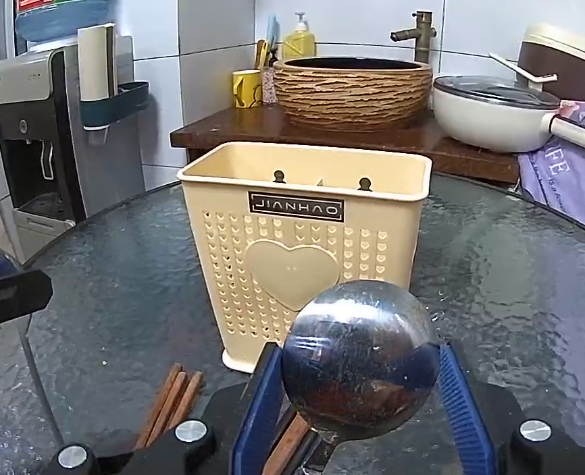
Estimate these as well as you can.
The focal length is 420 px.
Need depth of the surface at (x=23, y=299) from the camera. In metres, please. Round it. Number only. 0.15
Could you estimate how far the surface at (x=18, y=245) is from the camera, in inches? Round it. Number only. 42
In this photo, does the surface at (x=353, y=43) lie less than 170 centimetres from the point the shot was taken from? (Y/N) Y
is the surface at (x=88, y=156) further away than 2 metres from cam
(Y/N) N
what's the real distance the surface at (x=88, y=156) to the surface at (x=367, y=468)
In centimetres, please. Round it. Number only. 95
